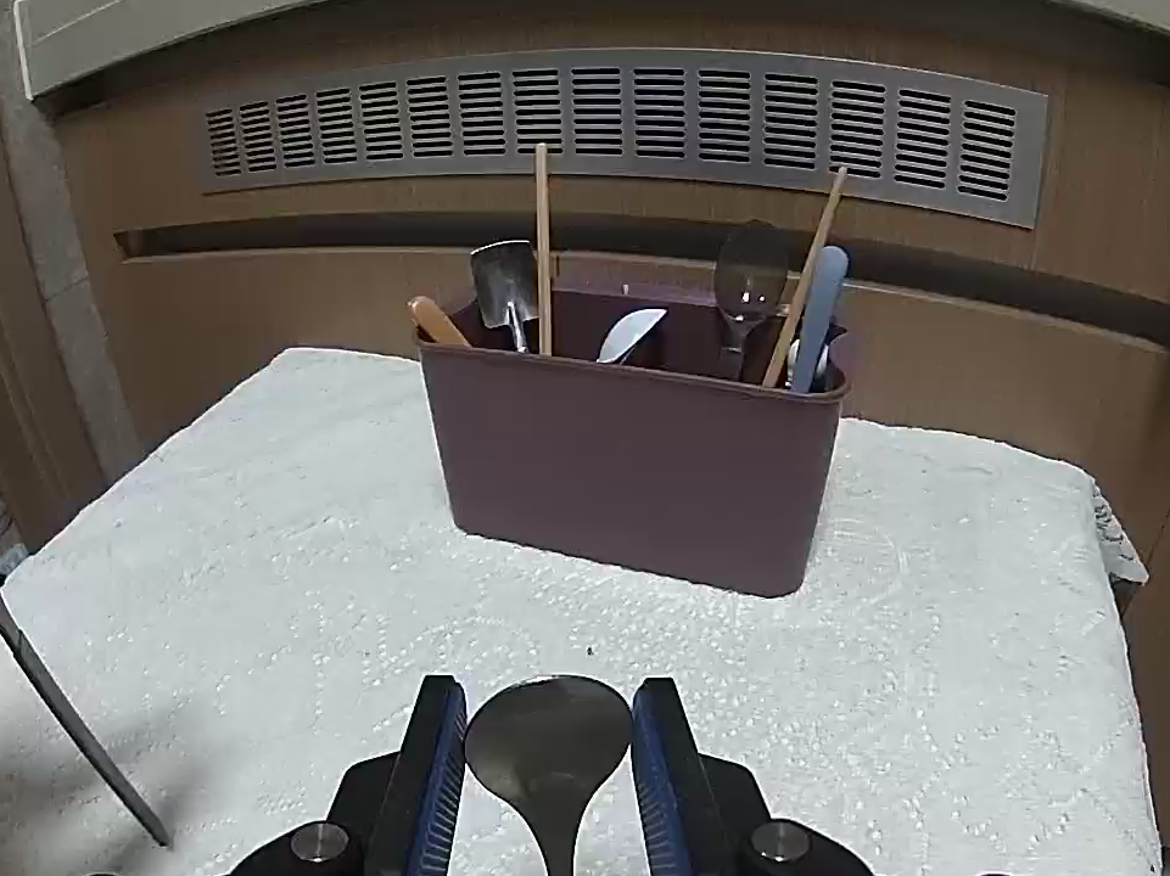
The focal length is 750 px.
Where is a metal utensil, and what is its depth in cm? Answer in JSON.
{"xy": [507, 265], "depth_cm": 35.7}
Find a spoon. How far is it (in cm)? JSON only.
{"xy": [541, 743], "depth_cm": 12.5}
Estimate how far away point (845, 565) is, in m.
0.337
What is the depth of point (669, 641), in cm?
31.0
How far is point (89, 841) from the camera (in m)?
0.232
